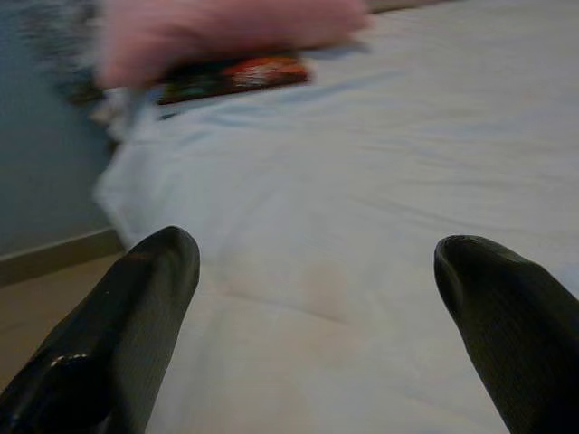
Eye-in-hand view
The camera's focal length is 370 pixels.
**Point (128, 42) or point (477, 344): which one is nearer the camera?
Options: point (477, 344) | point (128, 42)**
point (477, 344)

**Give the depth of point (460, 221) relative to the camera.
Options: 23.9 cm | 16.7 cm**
23.9 cm

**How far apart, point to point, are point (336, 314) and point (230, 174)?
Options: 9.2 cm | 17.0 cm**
17.0 cm

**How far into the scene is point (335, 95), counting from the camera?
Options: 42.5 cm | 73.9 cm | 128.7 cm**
42.5 cm

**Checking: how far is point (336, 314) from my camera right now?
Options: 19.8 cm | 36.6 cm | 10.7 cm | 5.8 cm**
19.8 cm

